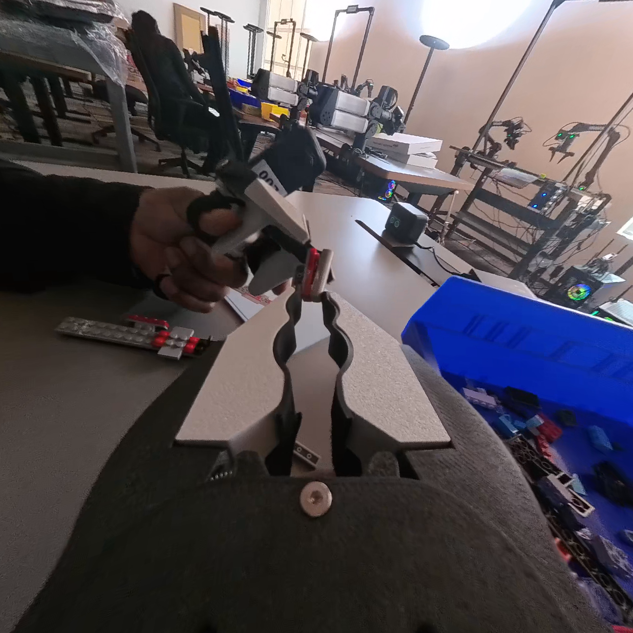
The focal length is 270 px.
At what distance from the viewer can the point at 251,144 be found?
5.213 ft

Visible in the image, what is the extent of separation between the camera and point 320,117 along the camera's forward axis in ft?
3.451

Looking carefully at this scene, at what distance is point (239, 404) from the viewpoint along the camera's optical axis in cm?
7.3

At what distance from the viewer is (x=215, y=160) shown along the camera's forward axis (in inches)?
93.69

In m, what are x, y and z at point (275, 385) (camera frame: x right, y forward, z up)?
(-0.012, 0.079, -0.020)

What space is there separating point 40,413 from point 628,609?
378mm

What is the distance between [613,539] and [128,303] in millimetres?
437

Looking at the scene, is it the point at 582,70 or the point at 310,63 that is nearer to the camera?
the point at 582,70

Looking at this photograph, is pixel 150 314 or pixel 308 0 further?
pixel 308 0

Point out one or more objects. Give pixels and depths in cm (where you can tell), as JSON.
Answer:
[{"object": "printed sheet", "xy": [246, 301]}, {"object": "small grey plate", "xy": [306, 453], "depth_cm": 18.7}]

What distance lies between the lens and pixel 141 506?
0.052 metres

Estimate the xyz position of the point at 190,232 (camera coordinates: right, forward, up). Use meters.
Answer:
(-0.102, 0.214, 0.068)

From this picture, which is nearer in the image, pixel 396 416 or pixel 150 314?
pixel 396 416

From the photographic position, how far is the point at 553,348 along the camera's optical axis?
0.858 feet

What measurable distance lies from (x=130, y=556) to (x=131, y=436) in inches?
1.08

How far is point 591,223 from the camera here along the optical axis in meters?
2.112

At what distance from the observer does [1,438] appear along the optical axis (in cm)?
15.4

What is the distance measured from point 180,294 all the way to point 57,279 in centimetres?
12.7
